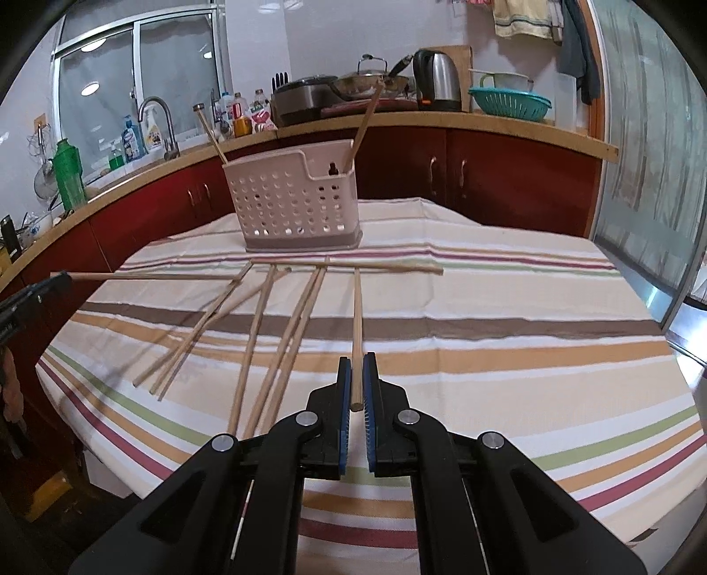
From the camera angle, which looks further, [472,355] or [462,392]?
[472,355]

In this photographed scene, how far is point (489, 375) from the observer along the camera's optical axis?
7.42 inches

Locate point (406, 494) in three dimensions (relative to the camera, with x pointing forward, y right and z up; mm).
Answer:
(129, 30, -118)

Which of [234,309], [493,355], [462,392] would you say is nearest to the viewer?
[462,392]

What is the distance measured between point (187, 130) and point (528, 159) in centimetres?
165.0

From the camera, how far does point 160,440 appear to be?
0.159 metres

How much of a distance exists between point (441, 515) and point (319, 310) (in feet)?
0.790

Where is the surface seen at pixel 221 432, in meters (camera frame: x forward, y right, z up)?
(0.170, -0.103, -0.103)

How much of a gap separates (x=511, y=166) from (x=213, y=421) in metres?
0.687

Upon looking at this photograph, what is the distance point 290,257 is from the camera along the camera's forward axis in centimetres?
37.2

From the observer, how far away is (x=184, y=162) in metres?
0.690

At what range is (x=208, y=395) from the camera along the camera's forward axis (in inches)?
7.79

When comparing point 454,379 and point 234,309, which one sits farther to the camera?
point 234,309

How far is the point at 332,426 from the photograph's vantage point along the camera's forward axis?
7.8 cm

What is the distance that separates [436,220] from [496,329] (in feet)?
0.780

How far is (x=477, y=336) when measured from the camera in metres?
0.221

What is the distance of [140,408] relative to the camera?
0.182 meters
